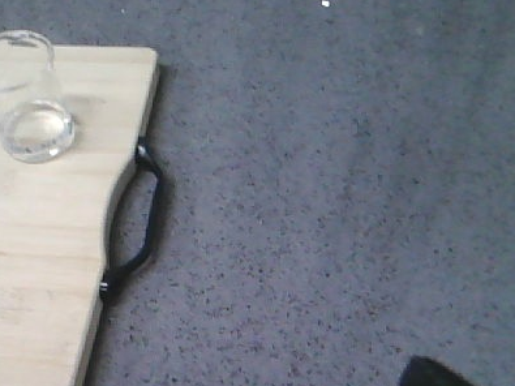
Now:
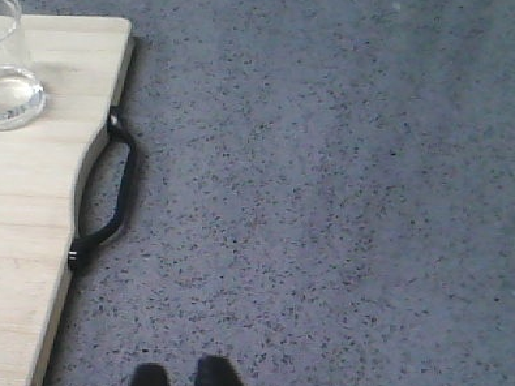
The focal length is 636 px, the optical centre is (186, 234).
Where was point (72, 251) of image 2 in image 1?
[103, 282]
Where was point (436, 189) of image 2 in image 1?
[459, 218]
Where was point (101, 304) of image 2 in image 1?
[131, 333]
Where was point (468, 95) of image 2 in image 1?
[491, 121]
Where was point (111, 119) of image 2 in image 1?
[139, 150]
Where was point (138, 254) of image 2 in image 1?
[167, 284]
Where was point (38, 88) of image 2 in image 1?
[68, 120]
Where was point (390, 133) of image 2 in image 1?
[413, 161]
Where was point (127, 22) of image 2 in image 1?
[153, 52]
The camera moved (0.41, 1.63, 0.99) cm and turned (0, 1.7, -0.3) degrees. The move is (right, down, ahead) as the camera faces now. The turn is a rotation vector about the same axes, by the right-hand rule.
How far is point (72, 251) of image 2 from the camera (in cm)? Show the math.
Same point in image 1: (103, 282)
Lens distortion: small
Corrected for the turn = (103, 282) rotated by (0, -1.7, 0.3) degrees = (83, 282)
Parallax in y = 282 - 251 = 31 px
Pixels from centre = 282 - 234 = 48 px
Depth = (focal length * move down - pixels from centre * move ahead) / parallax = (636 * 1.63 - 48 * 0.99) / 31 = (1036.68 - 47.52) / 31 = 989.16 / 31 = 31.9 cm
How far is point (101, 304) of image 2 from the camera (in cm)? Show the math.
Same point in image 1: (131, 333)
Lens distortion: small
Corrected for the turn = (131, 333) rotated by (0, -1.7, 0.3) degrees = (111, 333)
Parallax in y = 333 - 304 = 29 px
Pixels from centre = 333 - 234 = 99 px
Depth = (focal length * move down - pixels from centre * move ahead) / parallax = (636 * 1.63 - 99 * 0.99) / 29 = (1036.68 - 98.01) / 29 = 938.67 / 29 = 32.4 cm
